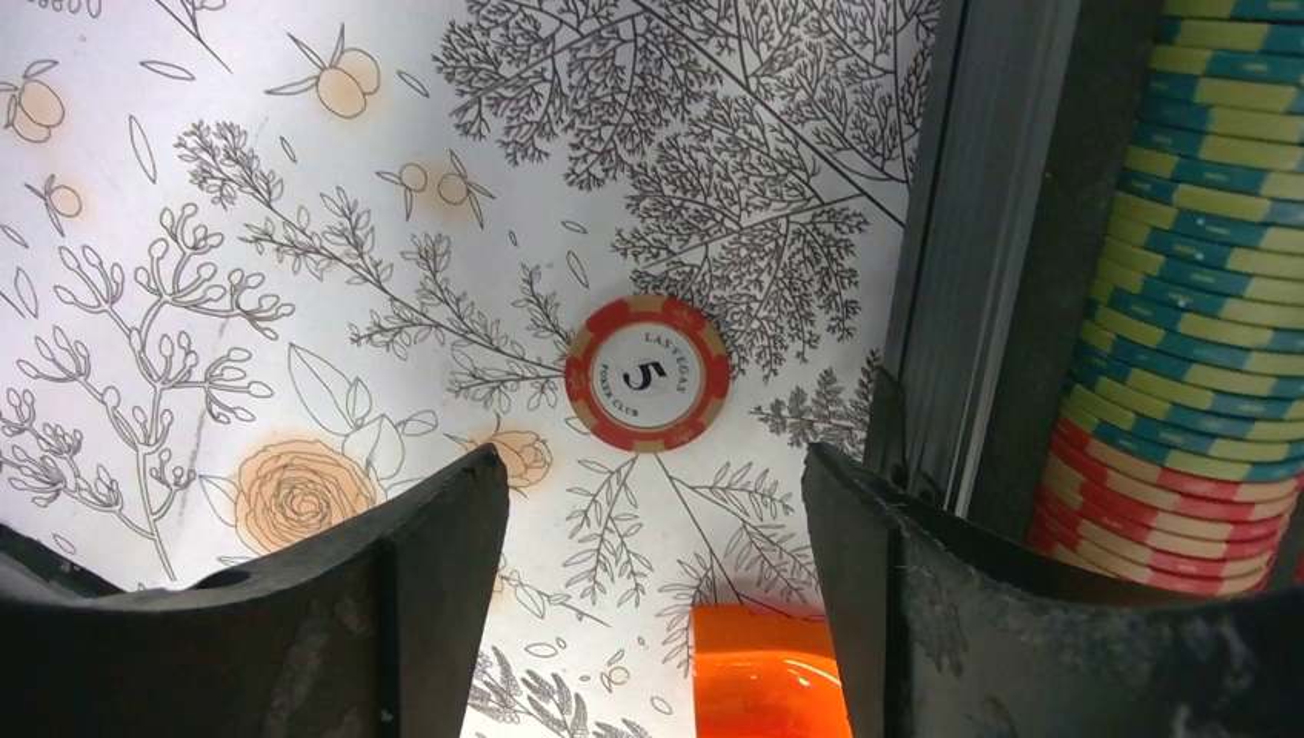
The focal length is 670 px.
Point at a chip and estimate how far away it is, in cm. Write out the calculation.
Location: (649, 360)
Opposite edges: (590, 317), (704, 431)
Size in pixels = sqrt((704 - 590)^2 + (431 - 317)^2) = 161 px
True size ≈ 4.0 cm
Distance from the camera = focal length * true size / size in pixels = 670 * 4.0 / 161 = 16.6 cm
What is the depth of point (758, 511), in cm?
17.5
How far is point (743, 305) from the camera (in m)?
0.158
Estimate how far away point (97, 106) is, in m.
0.144
